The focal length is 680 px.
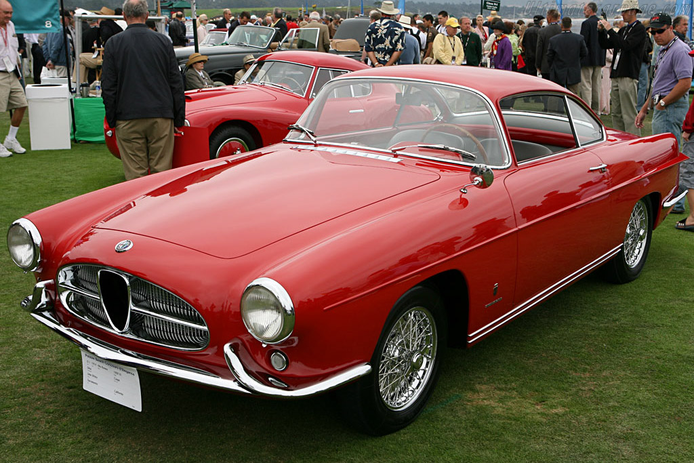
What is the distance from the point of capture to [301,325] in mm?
2498

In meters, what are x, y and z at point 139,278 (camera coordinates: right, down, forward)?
(-0.85, 0.19, 2.78)

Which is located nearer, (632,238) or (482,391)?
(482,391)

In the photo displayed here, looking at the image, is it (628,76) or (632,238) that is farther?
(628,76)

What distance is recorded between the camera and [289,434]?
3104 millimetres

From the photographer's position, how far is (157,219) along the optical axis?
3170 mm

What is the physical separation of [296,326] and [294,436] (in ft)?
2.75

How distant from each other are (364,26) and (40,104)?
11.5 m

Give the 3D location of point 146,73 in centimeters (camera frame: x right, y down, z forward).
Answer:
(-180, -142, 609)

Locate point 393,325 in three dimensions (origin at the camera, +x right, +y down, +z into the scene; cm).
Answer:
(20, 40, 289)

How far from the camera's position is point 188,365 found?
2.71 m

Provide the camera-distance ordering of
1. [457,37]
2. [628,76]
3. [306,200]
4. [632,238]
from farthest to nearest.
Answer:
[457,37], [628,76], [632,238], [306,200]

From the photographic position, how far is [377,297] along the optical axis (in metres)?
2.74

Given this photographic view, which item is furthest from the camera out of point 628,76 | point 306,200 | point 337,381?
point 628,76

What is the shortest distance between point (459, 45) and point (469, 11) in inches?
441

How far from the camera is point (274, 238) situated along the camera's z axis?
2.88 metres

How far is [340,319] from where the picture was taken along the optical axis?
260cm

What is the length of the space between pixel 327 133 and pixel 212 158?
3887 millimetres

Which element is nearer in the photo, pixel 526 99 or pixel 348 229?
pixel 348 229

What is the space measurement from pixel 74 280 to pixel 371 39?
808 centimetres

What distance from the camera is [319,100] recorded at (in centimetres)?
446

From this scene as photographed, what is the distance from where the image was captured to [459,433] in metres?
3.11

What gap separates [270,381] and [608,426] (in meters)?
1.68
